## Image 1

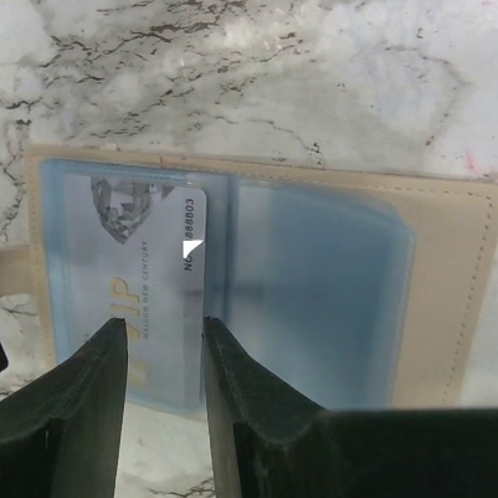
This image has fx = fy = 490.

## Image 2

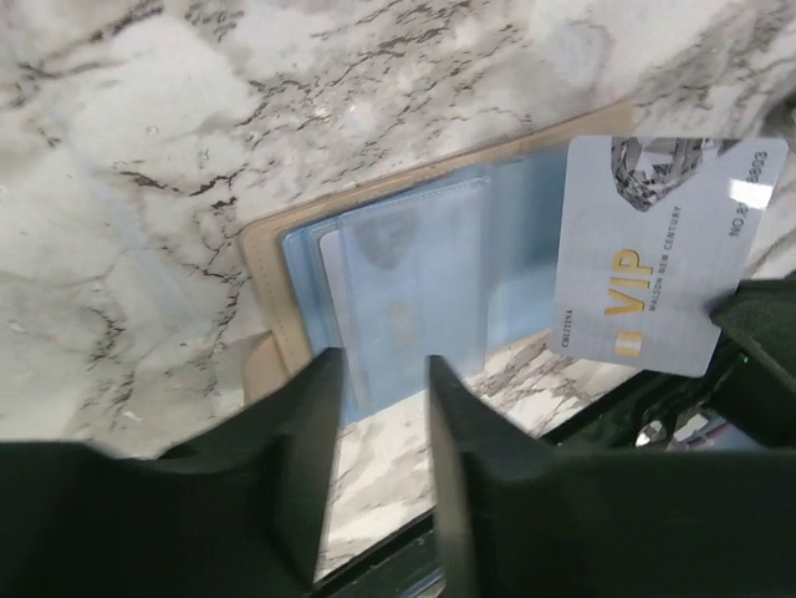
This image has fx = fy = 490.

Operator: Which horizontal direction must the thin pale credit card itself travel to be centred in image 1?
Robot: Right.
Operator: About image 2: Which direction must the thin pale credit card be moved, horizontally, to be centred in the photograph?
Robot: Left.
